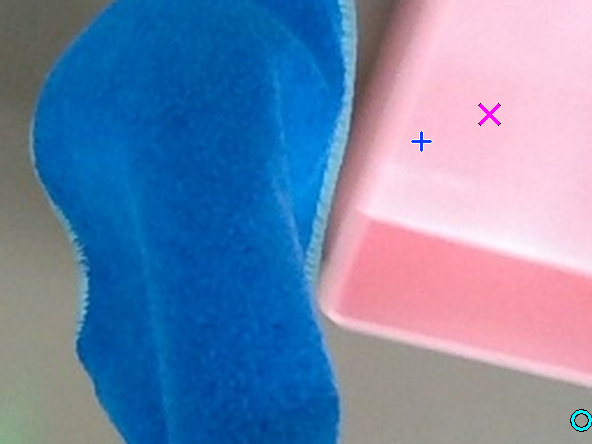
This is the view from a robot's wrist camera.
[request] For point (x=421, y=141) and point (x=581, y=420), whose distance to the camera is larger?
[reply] Point (x=581, y=420).
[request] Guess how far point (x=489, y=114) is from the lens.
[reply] 49.7 centimeters.
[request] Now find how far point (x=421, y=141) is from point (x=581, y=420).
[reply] 24.6 centimeters.
